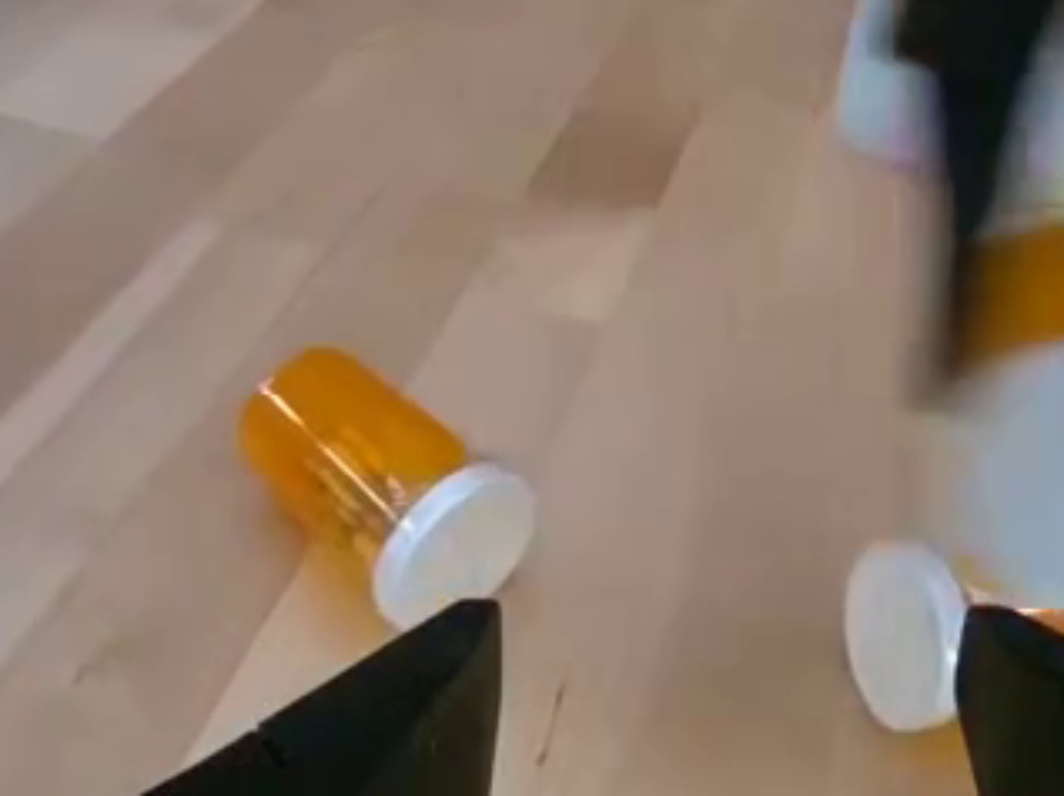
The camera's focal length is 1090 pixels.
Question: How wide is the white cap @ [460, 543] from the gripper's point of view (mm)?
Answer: 45

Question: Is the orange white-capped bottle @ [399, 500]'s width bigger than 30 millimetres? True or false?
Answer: True.

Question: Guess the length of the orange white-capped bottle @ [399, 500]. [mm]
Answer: 78

